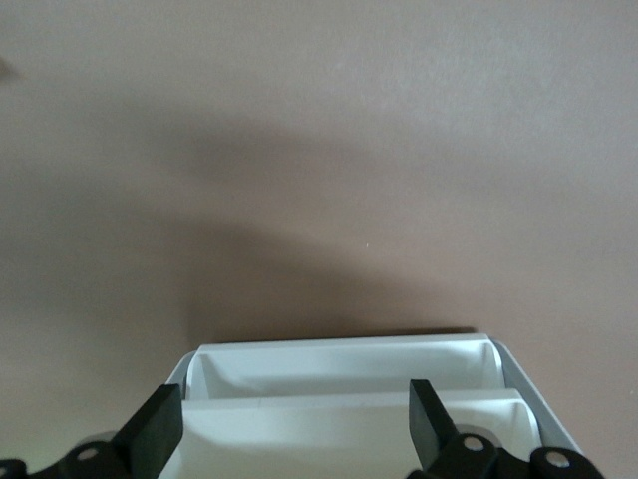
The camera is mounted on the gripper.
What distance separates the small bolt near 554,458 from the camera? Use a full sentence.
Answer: The small bolt near 554,458 is at a depth of 9.4 centimetres.
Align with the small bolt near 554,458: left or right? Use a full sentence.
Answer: Relative to the gripper, the small bolt near 554,458 is on the right.
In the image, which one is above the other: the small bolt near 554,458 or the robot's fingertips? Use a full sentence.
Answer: The robot's fingertips appear above the small bolt near 554,458 in the image.
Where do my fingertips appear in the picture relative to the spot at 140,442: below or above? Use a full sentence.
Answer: In the picture, the fingertips are above the spot at 140,442.
